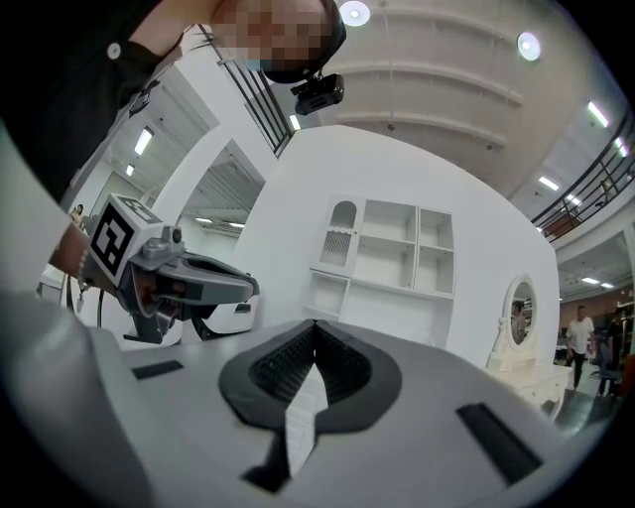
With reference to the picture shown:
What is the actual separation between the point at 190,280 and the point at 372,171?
1884 millimetres

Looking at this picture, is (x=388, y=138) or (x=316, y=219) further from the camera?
(x=388, y=138)

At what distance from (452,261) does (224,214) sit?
5169 mm

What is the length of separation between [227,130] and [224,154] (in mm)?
458

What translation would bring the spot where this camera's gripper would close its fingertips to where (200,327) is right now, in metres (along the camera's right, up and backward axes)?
(-0.747, -0.445, -0.659)

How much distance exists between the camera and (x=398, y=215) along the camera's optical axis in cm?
119.7

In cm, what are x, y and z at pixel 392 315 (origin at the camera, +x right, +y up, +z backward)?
(59.0, -50.2, -105.5)

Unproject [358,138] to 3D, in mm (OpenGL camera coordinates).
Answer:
(599, 1636, -1832)

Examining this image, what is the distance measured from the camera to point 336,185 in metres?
1.605

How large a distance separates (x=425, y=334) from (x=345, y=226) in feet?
3.478

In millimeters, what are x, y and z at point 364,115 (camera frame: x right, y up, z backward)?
(1388, 3984, -3399)

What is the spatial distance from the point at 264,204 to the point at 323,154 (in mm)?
1077

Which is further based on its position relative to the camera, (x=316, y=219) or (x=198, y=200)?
(x=198, y=200)

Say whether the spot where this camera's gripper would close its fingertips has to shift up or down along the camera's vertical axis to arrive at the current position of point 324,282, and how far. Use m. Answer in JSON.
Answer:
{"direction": "down", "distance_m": 0.212}

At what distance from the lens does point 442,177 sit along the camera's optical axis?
1.308 meters

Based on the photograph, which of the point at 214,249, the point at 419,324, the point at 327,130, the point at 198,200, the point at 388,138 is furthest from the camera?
the point at 214,249

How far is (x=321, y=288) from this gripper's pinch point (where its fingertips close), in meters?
1.173

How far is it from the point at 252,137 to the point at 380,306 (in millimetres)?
2374

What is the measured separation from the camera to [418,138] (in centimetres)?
311.8

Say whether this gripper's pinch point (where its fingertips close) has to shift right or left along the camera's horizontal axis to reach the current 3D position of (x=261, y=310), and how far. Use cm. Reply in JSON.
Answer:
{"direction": "left", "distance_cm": 52.5}

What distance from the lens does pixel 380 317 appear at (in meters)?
1.073

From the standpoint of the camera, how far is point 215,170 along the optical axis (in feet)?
7.155

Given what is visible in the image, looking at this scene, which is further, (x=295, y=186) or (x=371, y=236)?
(x=295, y=186)

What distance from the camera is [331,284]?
48.73 inches

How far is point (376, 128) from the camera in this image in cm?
350.5

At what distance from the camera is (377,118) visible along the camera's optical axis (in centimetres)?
337.6

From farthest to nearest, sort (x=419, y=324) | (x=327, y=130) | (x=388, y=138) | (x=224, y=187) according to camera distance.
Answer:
(x=224, y=187) → (x=327, y=130) → (x=388, y=138) → (x=419, y=324)
